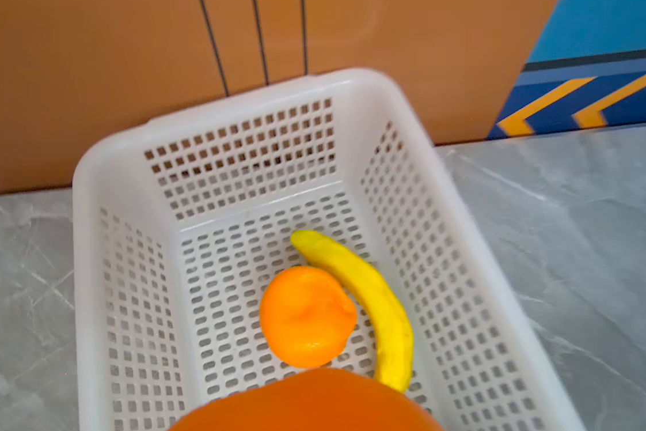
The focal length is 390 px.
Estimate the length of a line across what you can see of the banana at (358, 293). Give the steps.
Physical size ≈ 12.9 cm
Opposite edges: (323, 235), (410, 378)
Apparent size = √((410 − 323)² + (378 − 235)²) = 167 px
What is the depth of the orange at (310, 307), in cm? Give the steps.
Physical size ≈ 7.0 cm
Opposite edges: (284, 361), (327, 273)
Apparent size = √((327 − 284)² + (361 − 273)²) = 98 px
Depth = focal length × physical size ÷ apparent size = 390 × 7.0 ÷ 98 = 27.9 cm
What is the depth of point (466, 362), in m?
0.28
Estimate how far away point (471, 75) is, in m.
0.36
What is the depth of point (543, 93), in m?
0.39
